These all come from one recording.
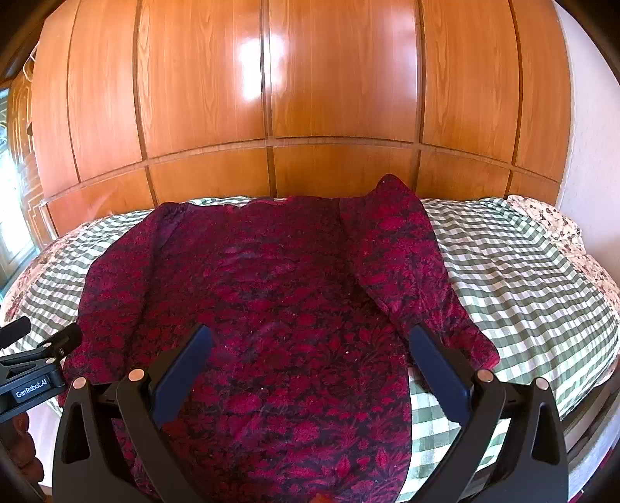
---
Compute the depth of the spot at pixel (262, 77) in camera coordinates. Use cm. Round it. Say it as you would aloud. Forty-six centimetres.
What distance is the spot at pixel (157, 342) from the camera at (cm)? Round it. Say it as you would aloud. Twenty-two centimetres.
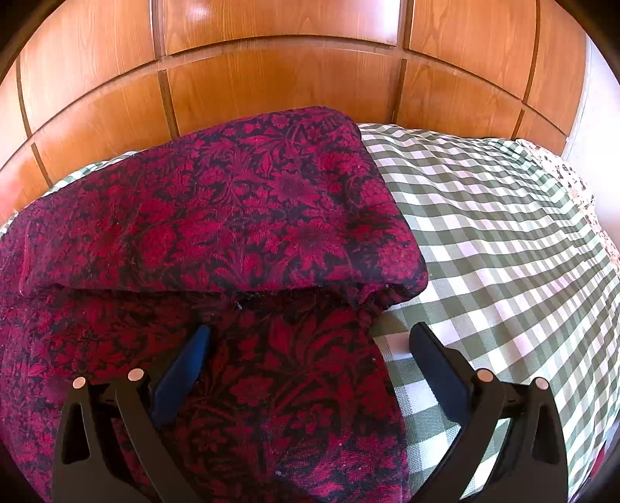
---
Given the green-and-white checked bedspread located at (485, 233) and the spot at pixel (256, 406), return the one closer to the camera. The spot at pixel (256, 406).
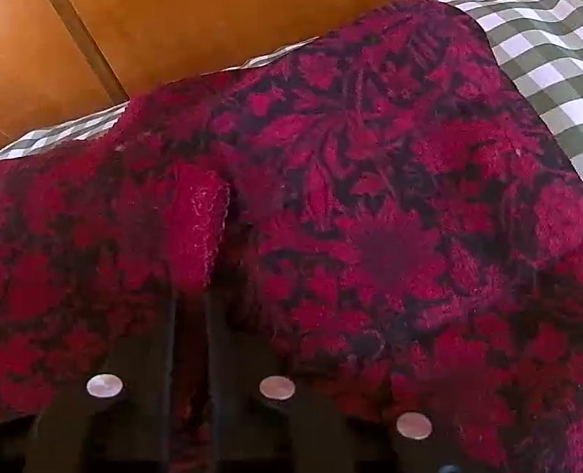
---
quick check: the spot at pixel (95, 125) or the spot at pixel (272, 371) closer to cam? The spot at pixel (272, 371).
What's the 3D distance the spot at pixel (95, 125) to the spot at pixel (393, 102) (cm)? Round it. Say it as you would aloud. Twenty-six centimetres.
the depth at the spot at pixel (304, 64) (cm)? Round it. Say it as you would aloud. Fourteen centimetres.
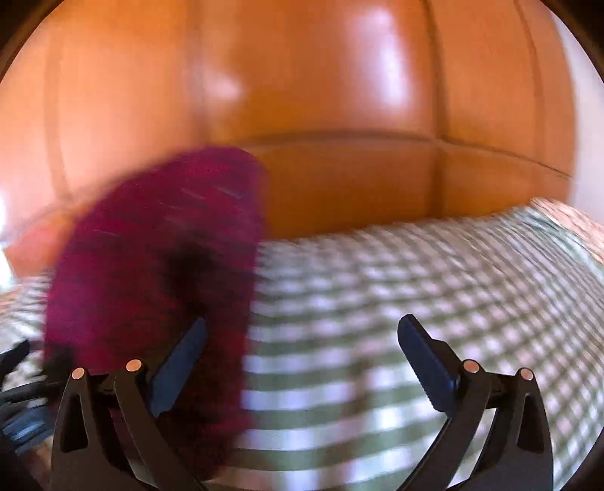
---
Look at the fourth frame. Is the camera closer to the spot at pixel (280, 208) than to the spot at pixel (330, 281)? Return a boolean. False
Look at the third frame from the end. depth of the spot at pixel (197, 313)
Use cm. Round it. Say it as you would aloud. Twelve centimetres.
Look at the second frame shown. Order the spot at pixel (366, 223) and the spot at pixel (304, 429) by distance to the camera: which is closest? The spot at pixel (304, 429).
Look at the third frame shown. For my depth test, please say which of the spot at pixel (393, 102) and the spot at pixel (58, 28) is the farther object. The spot at pixel (58, 28).
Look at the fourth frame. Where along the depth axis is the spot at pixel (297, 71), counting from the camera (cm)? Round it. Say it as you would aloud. Twenty-seven centimetres.
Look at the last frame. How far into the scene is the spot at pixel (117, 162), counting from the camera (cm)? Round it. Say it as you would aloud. Thirty centimetres.
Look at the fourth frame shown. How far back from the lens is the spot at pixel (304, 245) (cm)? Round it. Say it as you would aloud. Thirty-seven centimetres.
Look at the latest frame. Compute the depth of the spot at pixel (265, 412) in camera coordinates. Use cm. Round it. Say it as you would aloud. Fourteen centimetres.
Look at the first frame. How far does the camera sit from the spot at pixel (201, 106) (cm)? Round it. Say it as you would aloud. Forty-nine centimetres.
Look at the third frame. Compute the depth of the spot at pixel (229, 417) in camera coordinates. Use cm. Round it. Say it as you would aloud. Seven centimetres.
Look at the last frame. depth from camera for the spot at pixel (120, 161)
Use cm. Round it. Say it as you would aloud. Twenty-nine centimetres.
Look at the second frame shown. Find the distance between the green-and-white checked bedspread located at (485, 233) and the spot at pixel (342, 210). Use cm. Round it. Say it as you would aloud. Sixteen centimetres.
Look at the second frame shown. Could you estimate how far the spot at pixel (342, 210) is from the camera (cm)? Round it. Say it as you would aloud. Thirteen centimetres.
